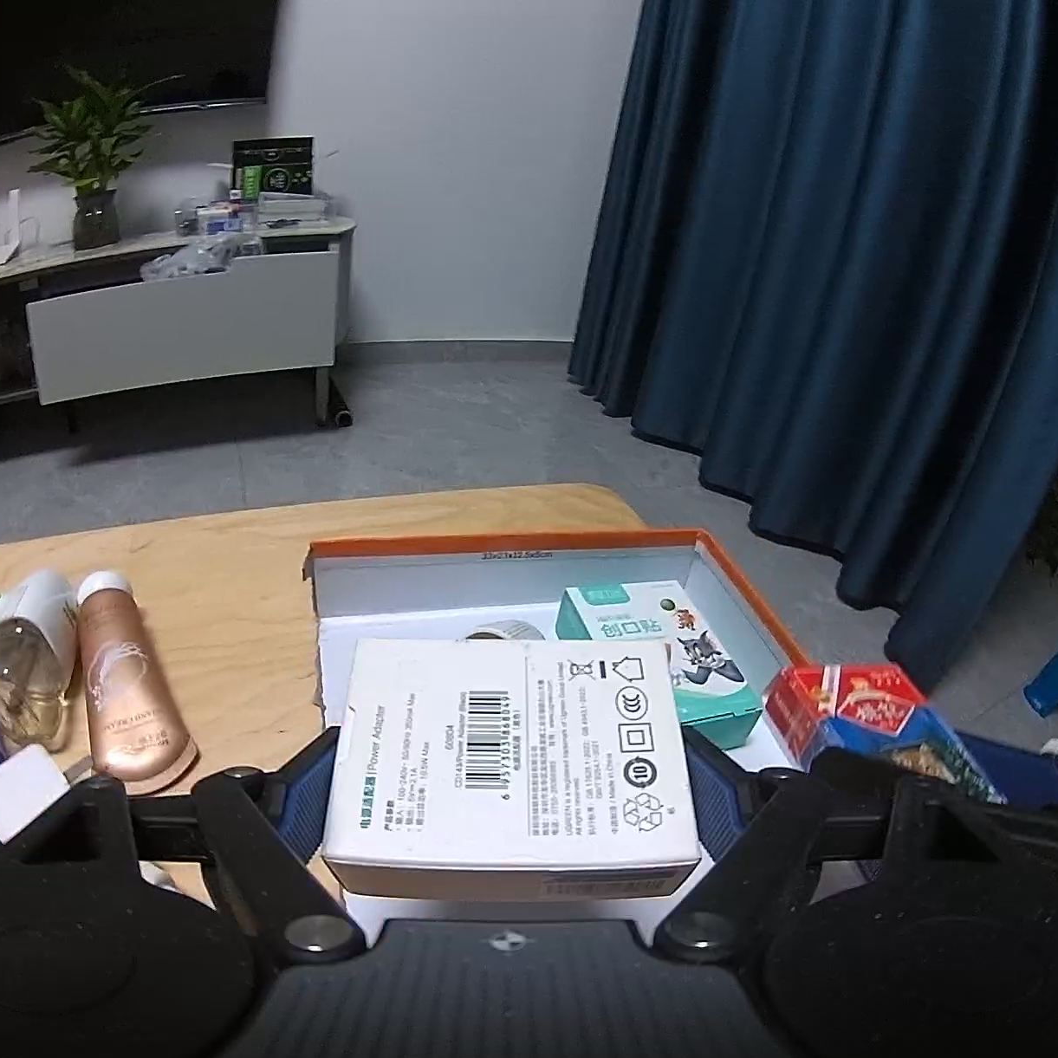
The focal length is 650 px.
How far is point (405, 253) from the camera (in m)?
1.499
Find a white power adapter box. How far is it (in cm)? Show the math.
Pixel: (493, 768)
Edge pixels: (334, 768), (686, 772)
Apparent span = √((686 - 334)² + (772 - 768)²) = 352 px
Physical span ≈ 7.3 cm
Depth = focal length · physical span / apparent span = 650 · 7.3 / 352 = 13.5 cm
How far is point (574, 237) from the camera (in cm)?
160.3
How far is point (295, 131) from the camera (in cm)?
117.6
